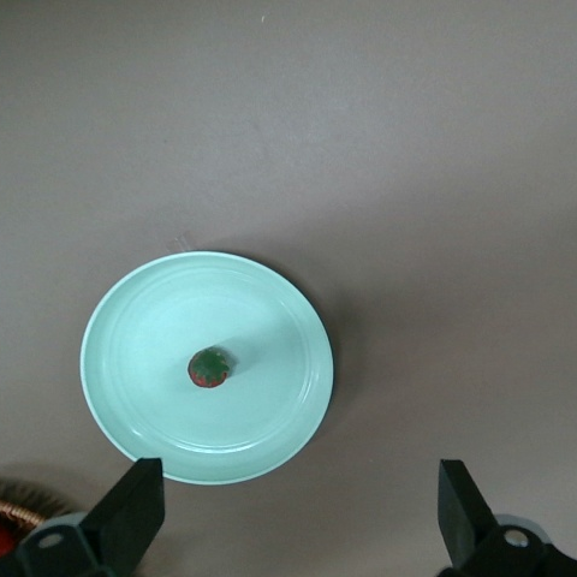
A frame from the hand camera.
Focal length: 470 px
The alignment correction needed for the mint-green plate at [185, 303] in the gripper's own frame is 10.8 centimeters left and 3.6 centimeters up.
The forward distance from the fingertips along the tool axis to the mint-green plate at [185, 303] is 21.5 centimeters.
